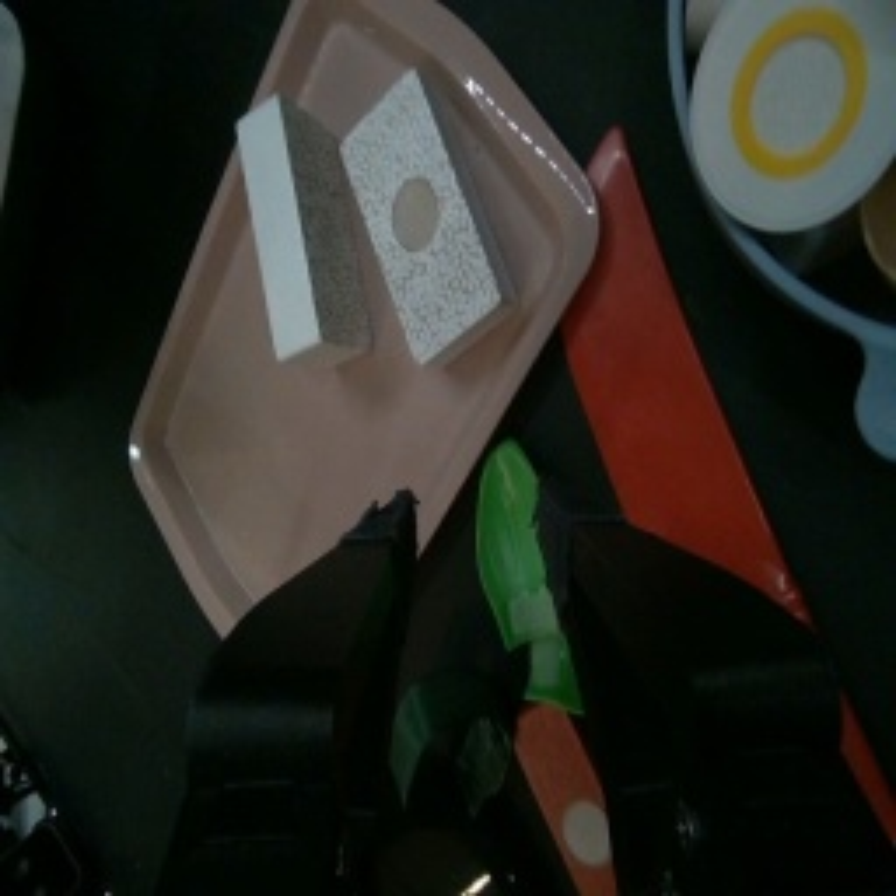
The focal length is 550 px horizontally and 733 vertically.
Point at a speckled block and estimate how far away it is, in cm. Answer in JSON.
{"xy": [299, 194], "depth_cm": 20.7}
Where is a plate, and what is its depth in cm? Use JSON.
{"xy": [250, 467], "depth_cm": 26.8}
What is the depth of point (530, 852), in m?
0.210
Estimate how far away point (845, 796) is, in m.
0.067
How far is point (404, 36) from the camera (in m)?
0.209
